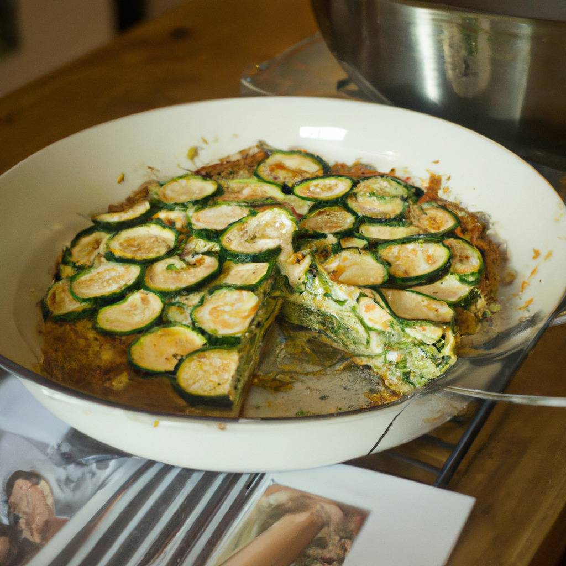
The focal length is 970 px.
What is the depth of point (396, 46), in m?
0.516
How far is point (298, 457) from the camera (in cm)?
39.1
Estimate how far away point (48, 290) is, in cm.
47.0
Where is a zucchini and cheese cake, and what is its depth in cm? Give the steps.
Position in the image: (256, 270)
Edge pixels: (42, 308), (497, 250)
Span in pixels = √((497 − 42)² + (308 − 250)²) = 459 px
Real span ≈ 22.5 cm
Depth = focal length × real span ÷ span in pixels = 970 × 22.5 ÷ 459 = 47.5 cm
